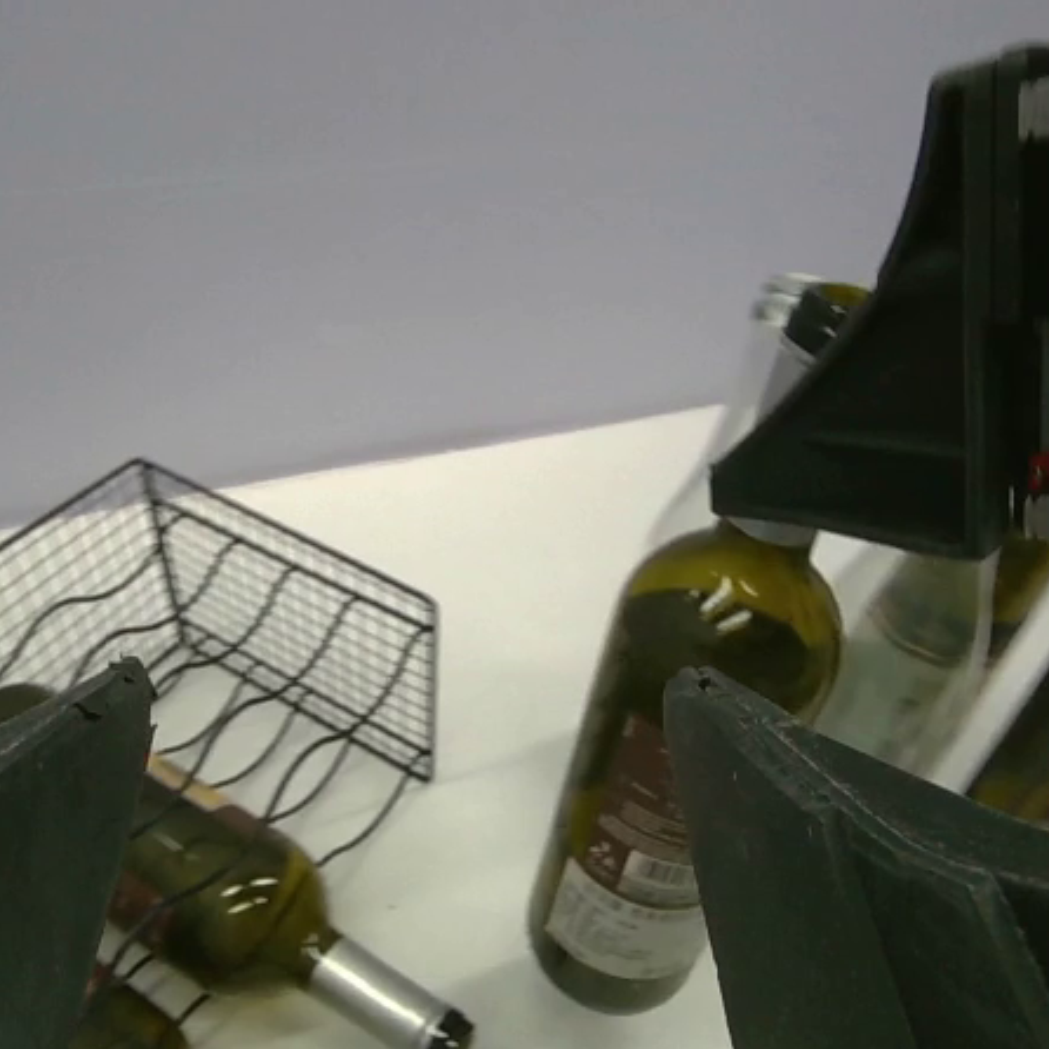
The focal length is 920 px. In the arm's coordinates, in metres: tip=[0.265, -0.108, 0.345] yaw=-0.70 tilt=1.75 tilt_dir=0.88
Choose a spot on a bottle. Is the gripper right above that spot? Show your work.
Bottle: at (735, 600)
Going straight down, the gripper lands: below the picture
Offset right in the picture ≈ 0.095 m
Offset up in the picture ≈ 0.103 m
Picture right, in the arm's axes = (cos(yaw), sin(yaw)) = (cos(-0.70), sin(-0.70)) = (0.765, -0.644)
Picture up, in the arm's axes = (-sin(yaw), cos(yaw)) = (0.644, 0.765)
Move = offset right × picture right + offset up × picture up = 0.095 × (0.765, -0.644) + 0.103 × (0.644, 0.765) = (0.139, 0.018) m
Goal = tip + move = (0.265, -0.108) + (0.139, 0.018) = (0.404, -0.090) m
Length of the move = √(0.139² + 0.018²) = 0.140 m
Lined up (within 0.02 m)? 0.140 ≥ 0.02, so no
